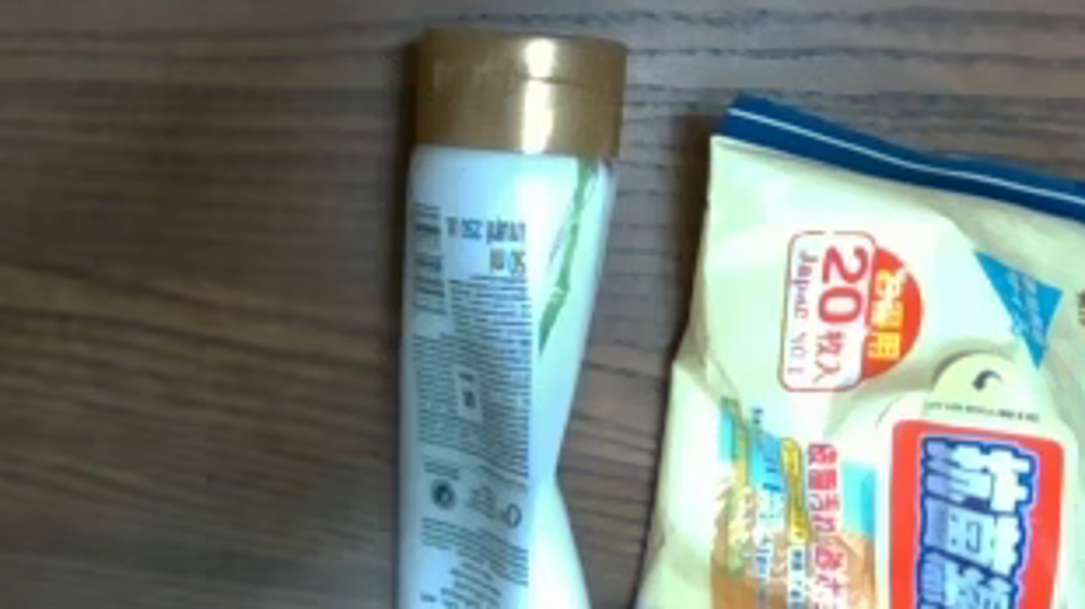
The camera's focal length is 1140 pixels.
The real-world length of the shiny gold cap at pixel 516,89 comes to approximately five centimetres.
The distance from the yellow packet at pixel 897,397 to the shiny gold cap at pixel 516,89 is twelve centimetres.
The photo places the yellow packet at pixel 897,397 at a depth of twenty-eight centimetres.
